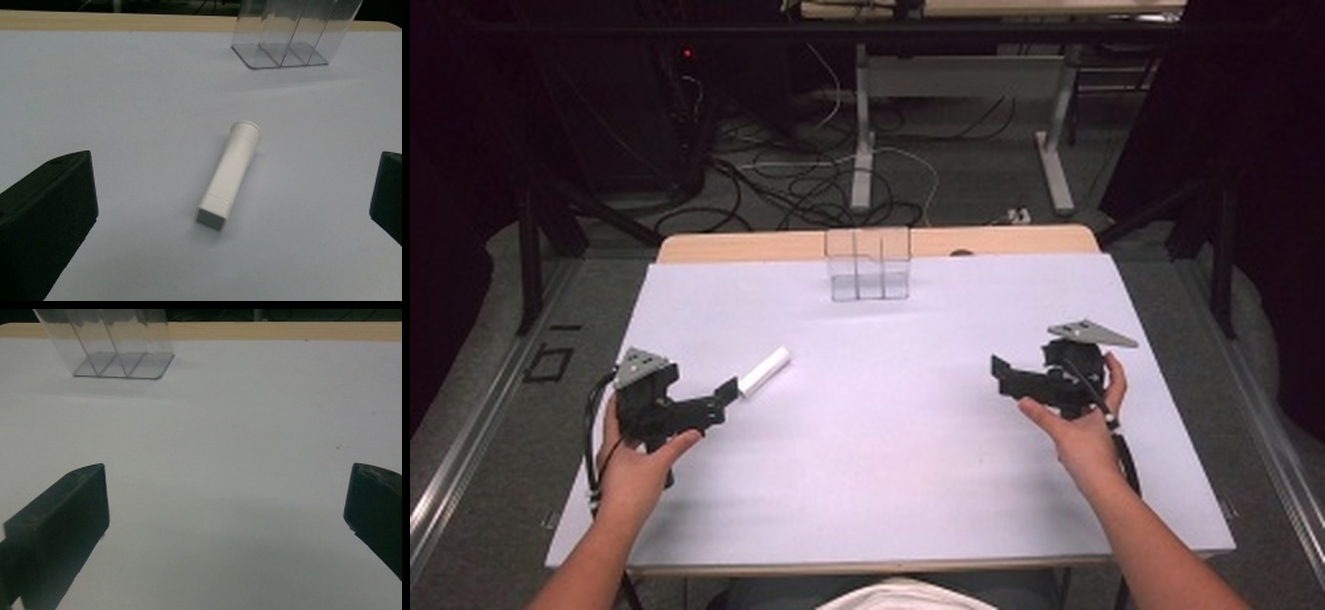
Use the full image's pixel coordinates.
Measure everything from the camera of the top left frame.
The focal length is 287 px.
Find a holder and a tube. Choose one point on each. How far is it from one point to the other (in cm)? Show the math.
Holder: at (291, 33), depth ≈ 32.9 cm
Tube: at (229, 172), depth ≈ 19.7 cm
Offset in the image plane ≈ 17.2 cm
Depth offset = 32.9 − 19.7 = 13.2 cm
Distance = √(offset in the image plane² + depth offset²) = √(17.2² + 13.2²) = 21.7 cm
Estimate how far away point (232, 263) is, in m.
0.176
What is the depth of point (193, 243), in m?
0.180
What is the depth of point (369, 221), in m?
0.218
